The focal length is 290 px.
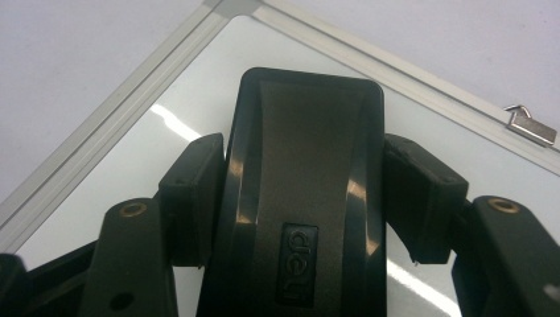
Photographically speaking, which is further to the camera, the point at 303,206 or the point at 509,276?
the point at 303,206

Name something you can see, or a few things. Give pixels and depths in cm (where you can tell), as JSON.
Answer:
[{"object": "black board eraser", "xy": [307, 164], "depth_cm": 8.4}, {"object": "small metal hanger clip", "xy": [528, 124]}]

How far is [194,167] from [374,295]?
0.179 feet

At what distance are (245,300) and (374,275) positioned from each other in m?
0.033

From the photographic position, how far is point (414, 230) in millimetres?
76

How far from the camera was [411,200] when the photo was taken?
7.6 centimetres

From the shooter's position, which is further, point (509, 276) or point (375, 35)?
point (375, 35)

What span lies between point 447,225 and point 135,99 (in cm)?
12.8

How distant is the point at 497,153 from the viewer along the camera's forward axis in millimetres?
123

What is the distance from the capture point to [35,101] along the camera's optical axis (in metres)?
0.136

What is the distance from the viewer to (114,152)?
0.121m

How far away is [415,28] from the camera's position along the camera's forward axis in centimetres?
16.1

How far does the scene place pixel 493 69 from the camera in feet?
0.500

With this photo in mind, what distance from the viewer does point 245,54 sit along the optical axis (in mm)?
140

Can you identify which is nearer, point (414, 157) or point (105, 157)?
point (414, 157)

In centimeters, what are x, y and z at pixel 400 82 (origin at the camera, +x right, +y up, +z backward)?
(5.6, 3.5, -13.3)

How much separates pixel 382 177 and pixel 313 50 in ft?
0.265

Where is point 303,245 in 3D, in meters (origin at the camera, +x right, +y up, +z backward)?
(0.006, -0.023, -0.075)
